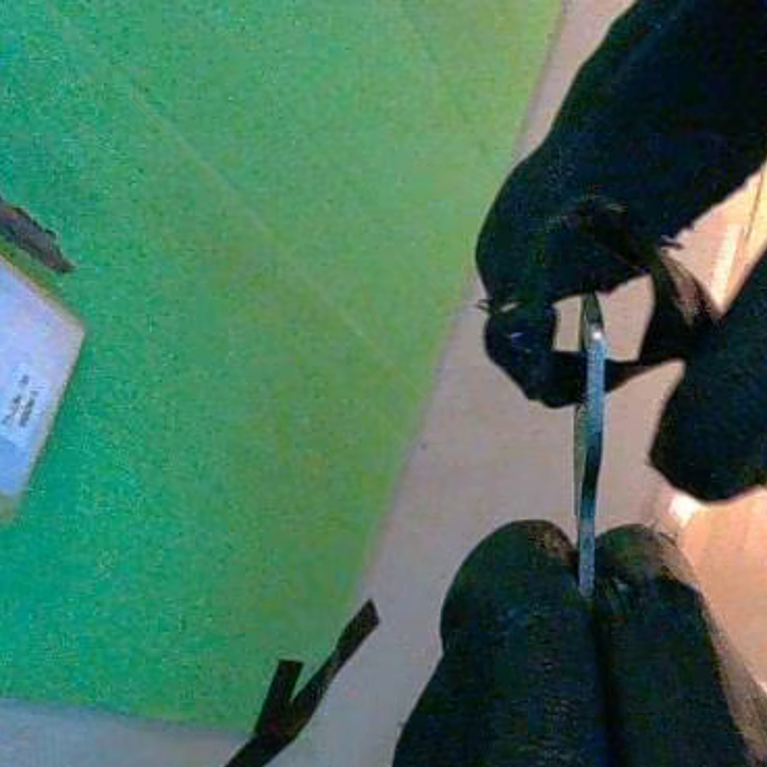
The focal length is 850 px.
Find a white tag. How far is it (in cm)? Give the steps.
Pixel: (21, 414)
Opposite edges: (7, 440), (39, 374)
Span in the image = √((39 − 7)² + (440 − 374)²) = 73 px
Actual span ≈ 2.0 cm
Depth = focal length × actual span ÷ span in the image = 850 × 2.0 ÷ 73 = 23.3 cm
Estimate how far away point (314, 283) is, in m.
0.336
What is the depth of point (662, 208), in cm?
12.5
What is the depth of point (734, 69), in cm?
11.5
